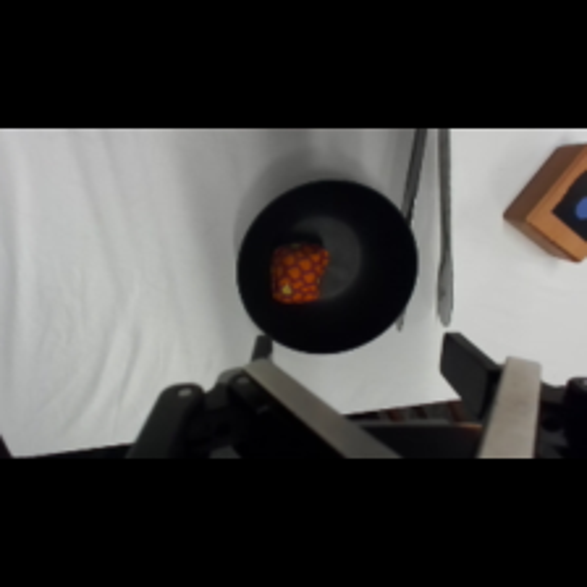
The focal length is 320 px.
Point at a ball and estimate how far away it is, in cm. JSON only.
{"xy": [300, 273], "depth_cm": 33.3}
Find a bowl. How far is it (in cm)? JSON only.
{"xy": [373, 268], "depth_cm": 35.3}
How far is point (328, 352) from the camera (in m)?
0.332
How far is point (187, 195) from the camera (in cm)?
32.8
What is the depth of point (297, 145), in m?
0.318
